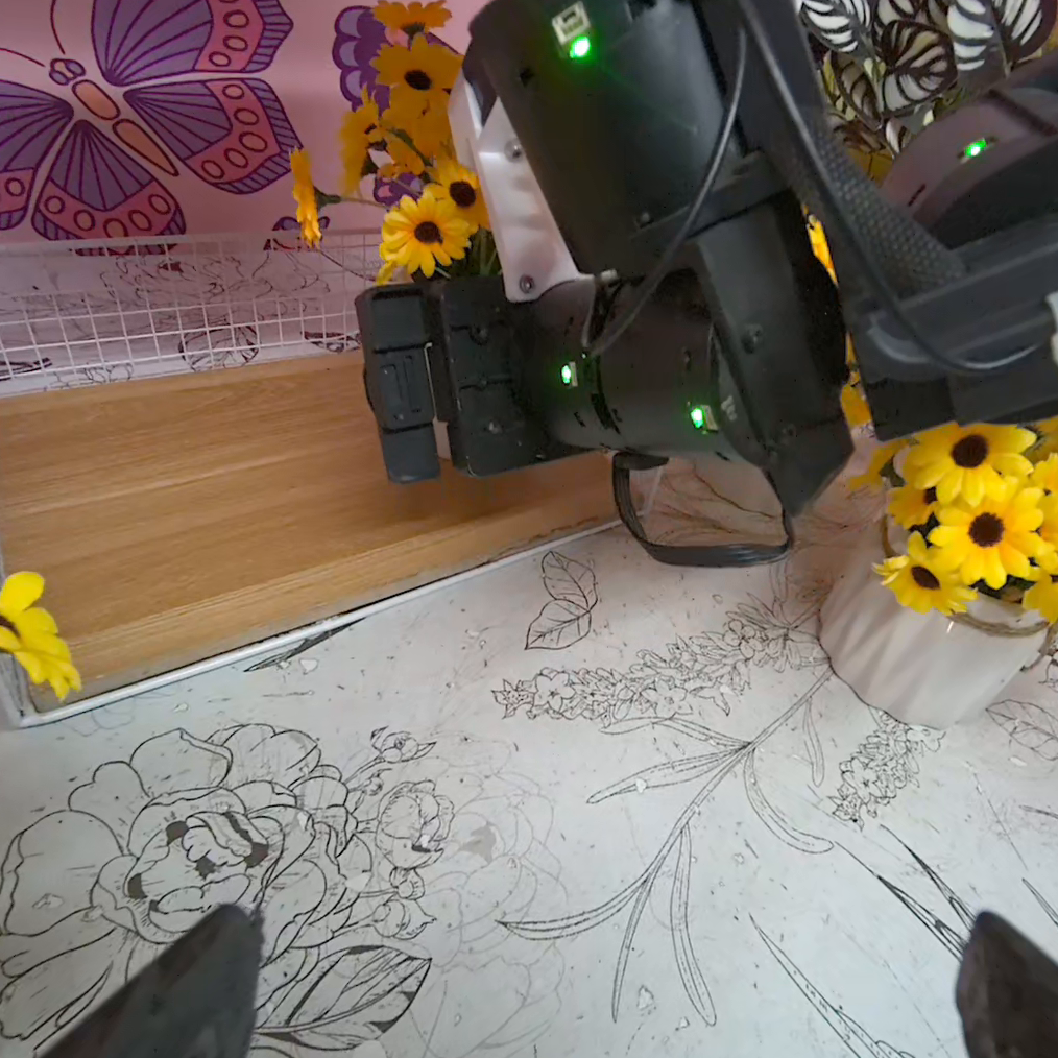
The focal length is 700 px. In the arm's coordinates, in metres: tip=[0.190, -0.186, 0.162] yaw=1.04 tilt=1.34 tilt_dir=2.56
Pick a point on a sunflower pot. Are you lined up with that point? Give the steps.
Sunflower pot: pixel (923, 666)
Spot straight below the gripper: below the image
Offset right in the image ≈ 0.170 m
Offset up in the image ≈ 0.169 m
Image right, in the arm's axes = (cos(yaw), sin(yaw)) = (cos(1.04), sin(1.04)) = (0.506, 0.862)
Image up, in the arm's axes = (-sin(yaw), cos(yaw)) = (-0.862, 0.506)
Move = offset right × image right + offset up × image up = 0.170 × (0.506, 0.862) + 0.169 × (-0.862, 0.506) = (-0.060, 0.232) m
New position = tip + move = (0.190, -0.186) + (-0.060, 0.232) = (0.130, 0.046) m
Distance to move = √((-0.060)² + 0.232²) = 0.240 m
Lined up (within 0.02 m)? 0.240 ≥ 0.02, so no
